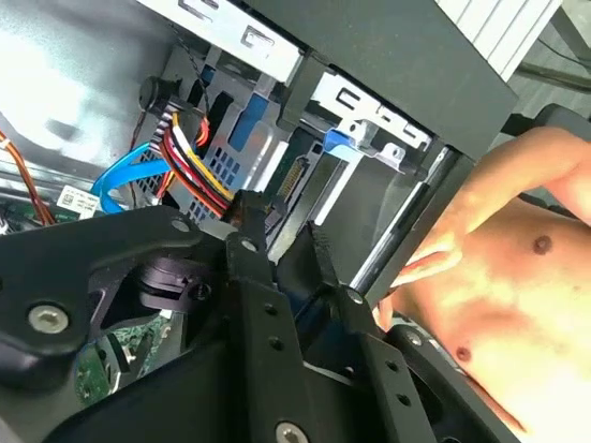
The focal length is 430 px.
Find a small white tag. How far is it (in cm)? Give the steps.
Pixel: (77, 201)
Opposite edges: (61, 194), (94, 210)
Span in pixels = √((94 - 61)² + (210 - 194)²) = 37 px
Real span ≈ 2.1 cm
Distance from the camera = focal length × real span / span in pixels = 430 × 2.1 / 37 = 24.4 cm
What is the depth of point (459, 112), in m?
0.190
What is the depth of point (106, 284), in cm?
8.7
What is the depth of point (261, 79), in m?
0.204
